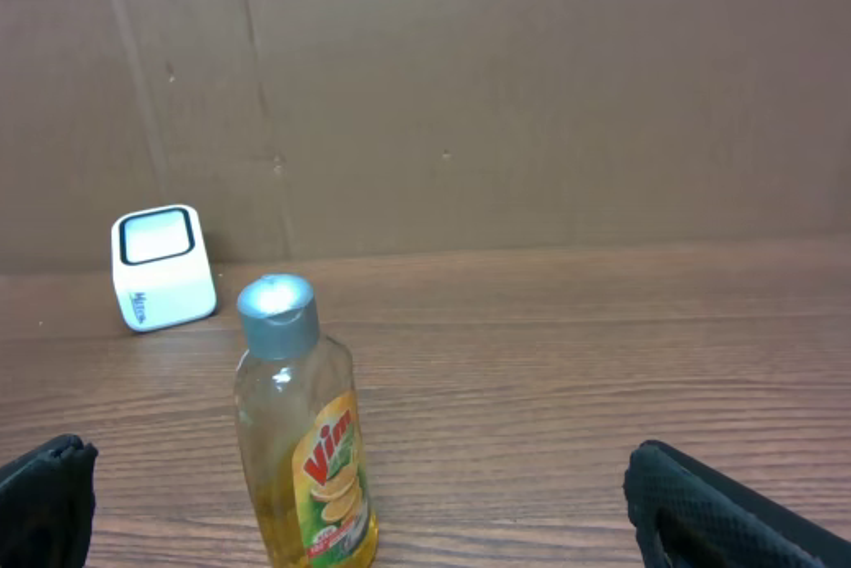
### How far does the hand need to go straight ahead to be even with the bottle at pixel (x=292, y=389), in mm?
109 millimeters

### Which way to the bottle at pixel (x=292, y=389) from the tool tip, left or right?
Left

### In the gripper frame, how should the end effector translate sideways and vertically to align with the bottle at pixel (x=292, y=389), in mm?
Left: 35 millimeters, then down: 66 millimeters

